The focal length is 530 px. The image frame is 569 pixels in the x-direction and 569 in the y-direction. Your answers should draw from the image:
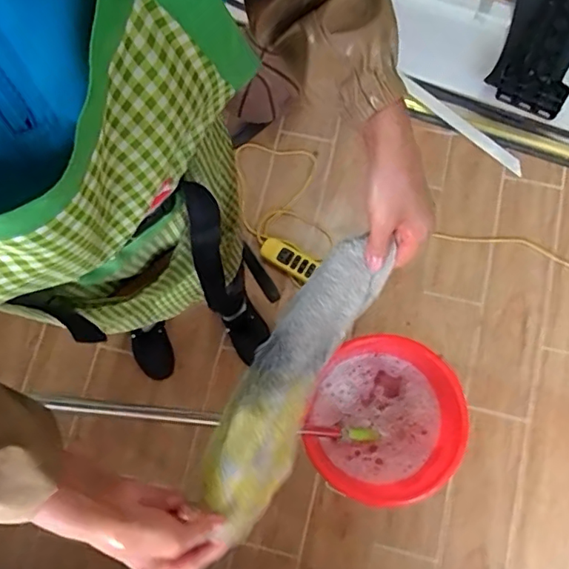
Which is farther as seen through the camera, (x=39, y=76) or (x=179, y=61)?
(x=179, y=61)

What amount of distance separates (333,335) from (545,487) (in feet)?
3.29

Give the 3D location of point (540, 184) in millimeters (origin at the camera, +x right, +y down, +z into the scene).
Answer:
(647, -254, 1349)

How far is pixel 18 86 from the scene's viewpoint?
22.2 centimetres

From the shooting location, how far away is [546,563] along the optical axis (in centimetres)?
120.4

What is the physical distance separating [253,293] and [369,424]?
0.44 metres

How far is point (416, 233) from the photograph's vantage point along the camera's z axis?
1.548ft

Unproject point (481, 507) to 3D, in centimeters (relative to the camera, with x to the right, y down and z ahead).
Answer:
(45.5, 51.4, 123.4)

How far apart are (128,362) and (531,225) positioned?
41.82 inches

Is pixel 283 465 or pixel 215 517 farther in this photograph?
pixel 283 465

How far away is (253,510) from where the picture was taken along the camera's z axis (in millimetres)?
518

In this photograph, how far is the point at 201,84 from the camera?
0.28 m

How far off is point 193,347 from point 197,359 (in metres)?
0.03

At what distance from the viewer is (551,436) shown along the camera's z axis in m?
1.25

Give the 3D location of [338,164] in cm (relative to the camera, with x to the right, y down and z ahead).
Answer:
(14.8, -32.7, 144.9)

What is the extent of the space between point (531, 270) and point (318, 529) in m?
0.80

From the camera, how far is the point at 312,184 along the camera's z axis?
55.07 inches

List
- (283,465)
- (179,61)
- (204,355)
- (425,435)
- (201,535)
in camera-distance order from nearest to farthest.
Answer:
(179,61) → (201,535) → (283,465) → (425,435) → (204,355)

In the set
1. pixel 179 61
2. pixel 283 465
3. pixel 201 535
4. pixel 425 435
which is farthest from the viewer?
pixel 425 435

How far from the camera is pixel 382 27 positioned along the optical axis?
1.316ft

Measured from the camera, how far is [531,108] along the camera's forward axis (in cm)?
131.9

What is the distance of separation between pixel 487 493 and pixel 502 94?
37.92 inches

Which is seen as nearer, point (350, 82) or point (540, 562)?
point (350, 82)
